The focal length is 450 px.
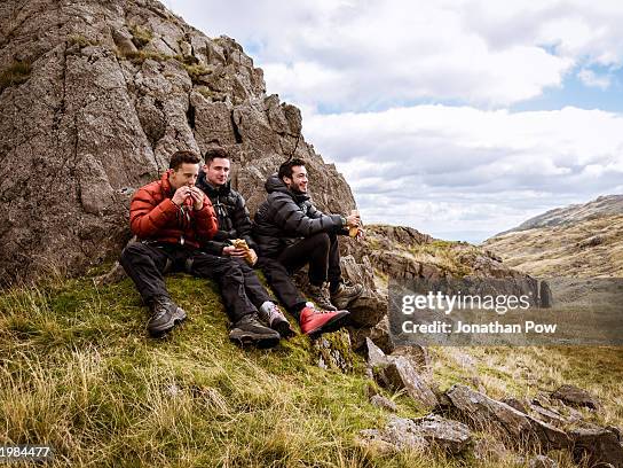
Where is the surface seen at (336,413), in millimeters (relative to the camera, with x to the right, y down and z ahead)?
(320, 2307, 5770)

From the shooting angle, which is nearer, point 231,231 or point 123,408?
point 123,408

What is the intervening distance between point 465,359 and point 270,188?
1195 centimetres

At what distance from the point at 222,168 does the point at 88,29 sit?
7443 mm

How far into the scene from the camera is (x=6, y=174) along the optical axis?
946 cm

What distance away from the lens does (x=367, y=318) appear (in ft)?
33.8

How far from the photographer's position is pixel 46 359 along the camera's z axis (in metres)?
5.97

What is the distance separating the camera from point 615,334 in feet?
104

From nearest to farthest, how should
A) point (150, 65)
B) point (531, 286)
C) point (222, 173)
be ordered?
1. point (222, 173)
2. point (150, 65)
3. point (531, 286)

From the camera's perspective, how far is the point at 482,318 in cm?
2904

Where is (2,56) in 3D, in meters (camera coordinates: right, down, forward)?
(-7.91, -4.54, 11.77)

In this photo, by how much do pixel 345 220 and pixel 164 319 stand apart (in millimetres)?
3850

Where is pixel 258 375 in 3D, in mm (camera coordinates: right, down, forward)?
(-730, 1950, 6213)

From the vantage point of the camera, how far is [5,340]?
6457mm

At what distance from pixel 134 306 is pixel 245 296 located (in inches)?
70.1

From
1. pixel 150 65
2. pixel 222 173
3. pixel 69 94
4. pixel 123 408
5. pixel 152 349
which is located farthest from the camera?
pixel 150 65

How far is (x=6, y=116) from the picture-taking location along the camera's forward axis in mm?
10280

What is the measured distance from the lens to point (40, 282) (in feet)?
27.0

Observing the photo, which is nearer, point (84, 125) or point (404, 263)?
point (84, 125)

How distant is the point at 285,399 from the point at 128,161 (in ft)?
22.8

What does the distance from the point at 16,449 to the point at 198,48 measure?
685 inches

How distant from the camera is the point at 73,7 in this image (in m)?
13.1
